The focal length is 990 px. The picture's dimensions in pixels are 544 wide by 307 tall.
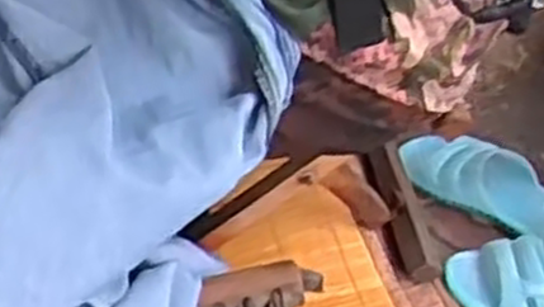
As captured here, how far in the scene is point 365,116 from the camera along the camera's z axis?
74.5 centimetres

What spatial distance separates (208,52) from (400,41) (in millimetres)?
134

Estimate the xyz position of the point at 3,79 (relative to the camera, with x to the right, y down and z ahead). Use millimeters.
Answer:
(-180, -50, 668)

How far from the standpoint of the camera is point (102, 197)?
0.54 metres

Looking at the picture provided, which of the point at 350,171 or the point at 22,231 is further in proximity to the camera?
the point at 350,171

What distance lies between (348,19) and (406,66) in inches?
2.27

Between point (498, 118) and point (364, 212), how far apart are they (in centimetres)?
32.5

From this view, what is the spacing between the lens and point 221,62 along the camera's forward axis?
67.0 centimetres

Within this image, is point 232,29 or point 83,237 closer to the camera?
point 83,237

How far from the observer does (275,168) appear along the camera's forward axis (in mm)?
940

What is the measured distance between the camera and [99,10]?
677 millimetres

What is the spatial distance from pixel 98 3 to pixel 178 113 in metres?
0.11

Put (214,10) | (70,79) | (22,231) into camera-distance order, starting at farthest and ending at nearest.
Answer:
1. (214,10)
2. (70,79)
3. (22,231)

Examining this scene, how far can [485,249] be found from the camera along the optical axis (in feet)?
3.29

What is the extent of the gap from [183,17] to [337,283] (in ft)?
1.43

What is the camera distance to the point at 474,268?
1.00 metres

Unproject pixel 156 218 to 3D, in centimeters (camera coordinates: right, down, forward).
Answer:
(-6.6, 3.7, 57.4)

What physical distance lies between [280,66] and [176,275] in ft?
0.49

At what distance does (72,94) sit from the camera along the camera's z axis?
0.59 metres

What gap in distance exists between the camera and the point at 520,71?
126.0 cm

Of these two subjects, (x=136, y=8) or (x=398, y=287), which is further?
(x=398, y=287)

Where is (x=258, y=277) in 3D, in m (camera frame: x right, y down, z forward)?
(-0.009, 0.081, 0.658)

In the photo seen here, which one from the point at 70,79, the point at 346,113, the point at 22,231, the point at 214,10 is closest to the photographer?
the point at 22,231
